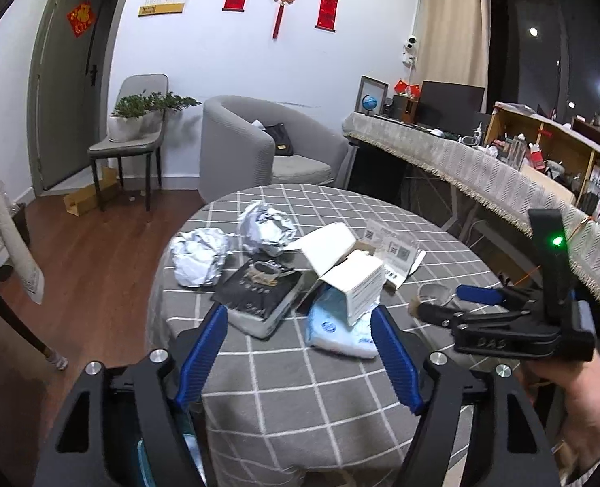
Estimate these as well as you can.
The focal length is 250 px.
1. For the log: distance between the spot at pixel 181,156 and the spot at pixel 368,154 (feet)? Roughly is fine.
Approximately 4 feet.
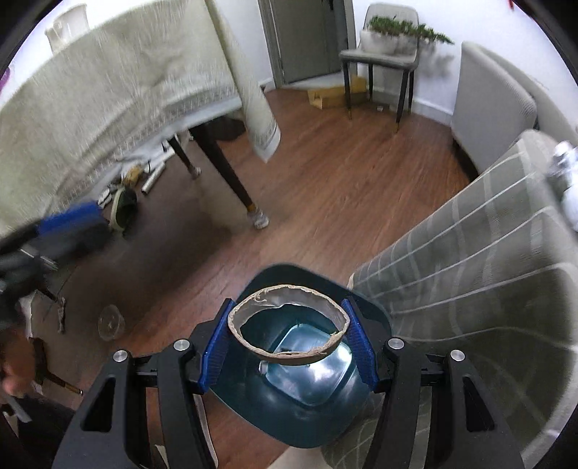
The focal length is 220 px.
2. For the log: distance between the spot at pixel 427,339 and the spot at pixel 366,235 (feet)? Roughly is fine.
Approximately 2 feet.
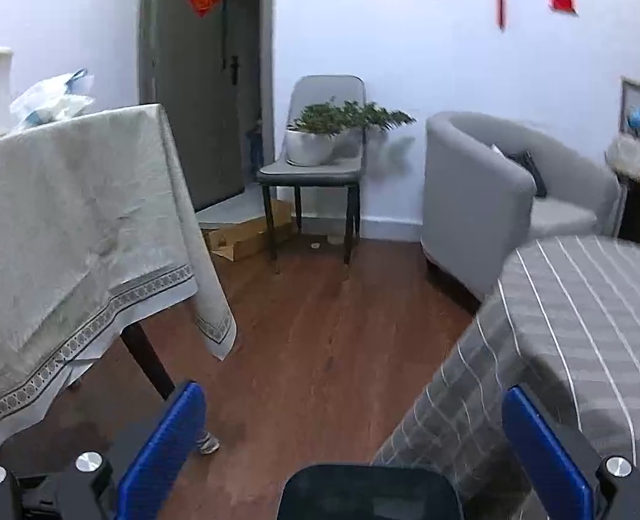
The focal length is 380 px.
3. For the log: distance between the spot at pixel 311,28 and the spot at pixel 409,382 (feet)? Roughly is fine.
Approximately 5 feet.
